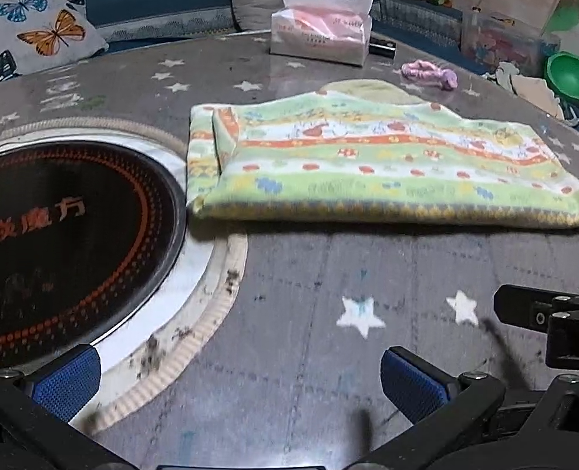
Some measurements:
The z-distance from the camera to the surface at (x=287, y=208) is 9.3 inches.
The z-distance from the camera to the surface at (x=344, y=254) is 9.4 inches.
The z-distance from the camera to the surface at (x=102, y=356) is 6.9 inches.
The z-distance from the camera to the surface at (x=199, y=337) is 7.3 inches.
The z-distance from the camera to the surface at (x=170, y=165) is 12.0 inches.
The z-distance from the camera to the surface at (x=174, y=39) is 65.4 inches.
